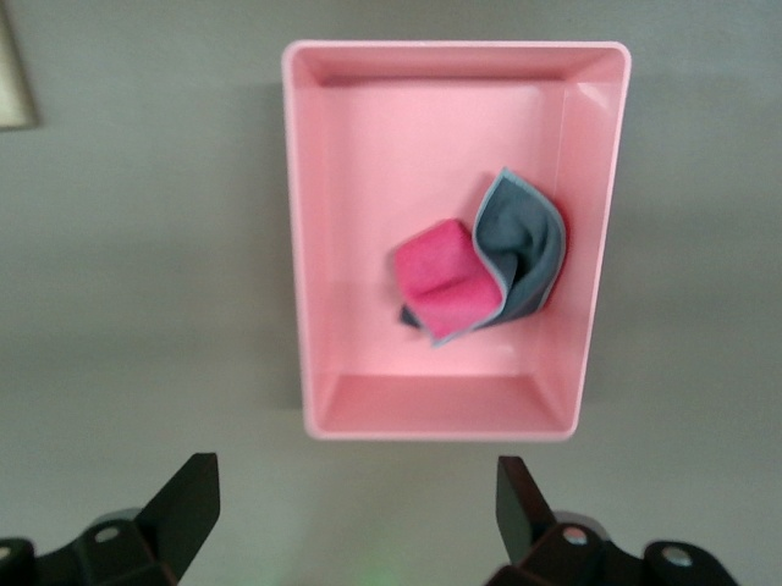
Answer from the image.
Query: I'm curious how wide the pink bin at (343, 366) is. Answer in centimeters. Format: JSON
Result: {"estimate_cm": 25}
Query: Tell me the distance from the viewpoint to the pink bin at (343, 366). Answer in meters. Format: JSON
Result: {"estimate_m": 0.51}
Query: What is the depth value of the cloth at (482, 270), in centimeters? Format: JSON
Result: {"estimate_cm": 45}
